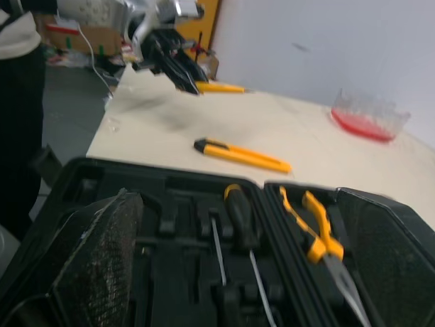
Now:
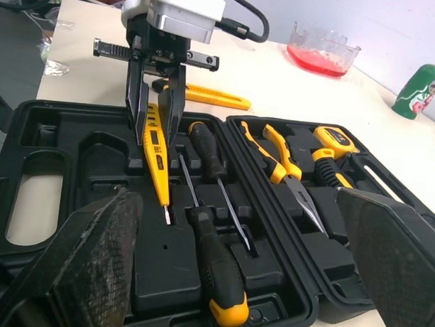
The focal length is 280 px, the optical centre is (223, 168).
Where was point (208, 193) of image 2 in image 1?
[238, 267]
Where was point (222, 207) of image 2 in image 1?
[251, 285]
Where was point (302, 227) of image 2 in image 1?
[343, 321]
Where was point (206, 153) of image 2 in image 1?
[240, 221]
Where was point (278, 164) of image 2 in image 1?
[317, 239]
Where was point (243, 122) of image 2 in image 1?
[281, 188]
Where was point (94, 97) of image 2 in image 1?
[137, 155]
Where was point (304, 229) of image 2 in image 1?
[344, 323]
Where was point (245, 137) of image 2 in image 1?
[283, 205]
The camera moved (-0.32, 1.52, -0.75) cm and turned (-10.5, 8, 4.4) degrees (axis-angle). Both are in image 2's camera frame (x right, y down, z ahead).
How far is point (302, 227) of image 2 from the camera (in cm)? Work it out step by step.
In image 1: (343, 321)
Lens distortion: small
Corrected for the turn = (343, 321) rotated by (10.5, -8, -4.4) degrees = (300, 248)
Shift in y = 248 − 227 = 21 px
Pixels from centre = 248 − 168 = 80 px
Depth = (focal length × move down − pixels from centre × move ahead) ÷ shift = (280 × 1.52 − 80 × (-0.75)) ÷ 21 = (425.6 − (-60)) ÷ 21 = 485.6 ÷ 21 = 23.1 cm
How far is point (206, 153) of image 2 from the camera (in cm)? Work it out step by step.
In image 1: (240, 221)
Lens distortion: small
Corrected for the turn = (240, 221) rotated by (10.5, -8, -4.4) degrees = (203, 169)
Shift in y = 169 − 153 = 16 px
Pixels from centre = 169 − 168 = 1 px
Depth = (focal length × move down − pixels from centre × move ahead) ÷ shift = (280 × 1.52 − 1 × (-0.75)) ÷ 16 = (425.6 − (-0.75)) ÷ 16 = 426.35 ÷ 16 = 26.6 cm
